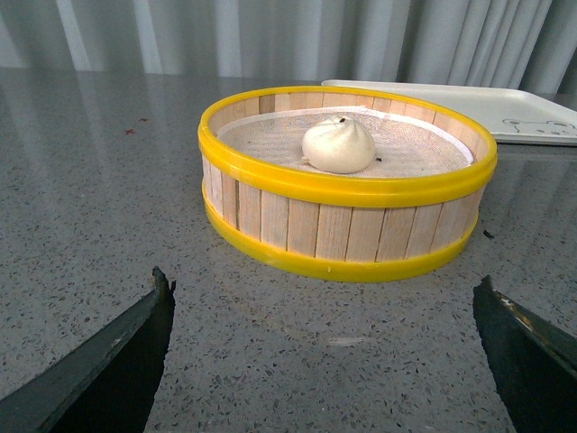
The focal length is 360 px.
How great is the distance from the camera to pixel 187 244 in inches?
9.52

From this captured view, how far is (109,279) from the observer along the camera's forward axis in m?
0.21

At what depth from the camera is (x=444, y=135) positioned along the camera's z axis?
1.041ft

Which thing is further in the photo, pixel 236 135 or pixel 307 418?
pixel 236 135

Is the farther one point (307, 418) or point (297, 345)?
point (297, 345)

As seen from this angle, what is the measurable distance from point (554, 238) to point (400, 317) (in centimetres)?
16.2

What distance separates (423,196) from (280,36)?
2.105 ft

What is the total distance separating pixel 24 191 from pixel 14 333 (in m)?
0.17

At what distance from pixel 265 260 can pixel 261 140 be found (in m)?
0.15

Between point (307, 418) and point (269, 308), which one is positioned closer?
point (307, 418)

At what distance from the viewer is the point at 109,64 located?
0.72m

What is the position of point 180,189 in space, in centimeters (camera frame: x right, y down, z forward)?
(-9.1, -2.7, 30.6)

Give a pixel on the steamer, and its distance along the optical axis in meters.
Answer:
(347, 212), 0.191 meters

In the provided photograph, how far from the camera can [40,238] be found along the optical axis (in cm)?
23.9

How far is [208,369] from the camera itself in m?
0.16

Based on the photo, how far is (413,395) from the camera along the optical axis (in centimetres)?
15.6

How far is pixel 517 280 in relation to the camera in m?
0.23

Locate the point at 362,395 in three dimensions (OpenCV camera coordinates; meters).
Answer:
(0.033, 0.076, 0.156)
